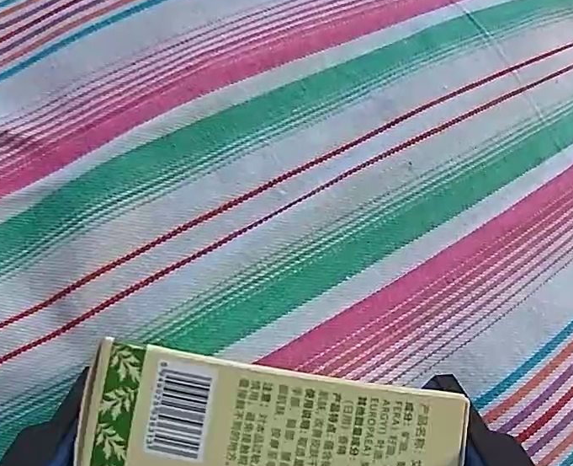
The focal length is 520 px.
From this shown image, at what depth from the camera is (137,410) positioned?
3.56 inches

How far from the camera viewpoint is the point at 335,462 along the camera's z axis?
0.091 m

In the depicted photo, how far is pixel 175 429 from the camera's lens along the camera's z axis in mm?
90

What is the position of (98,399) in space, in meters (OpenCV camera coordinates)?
(-0.036, 0.032, 0.090)

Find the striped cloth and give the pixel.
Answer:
(272,73)

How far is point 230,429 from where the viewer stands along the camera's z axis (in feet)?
0.299

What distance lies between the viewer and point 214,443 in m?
0.090

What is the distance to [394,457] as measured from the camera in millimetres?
92

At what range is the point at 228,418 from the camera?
0.092 meters

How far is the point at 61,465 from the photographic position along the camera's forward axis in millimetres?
83

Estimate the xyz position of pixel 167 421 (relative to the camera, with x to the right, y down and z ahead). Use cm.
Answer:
(-2.2, 3.5, 9.0)
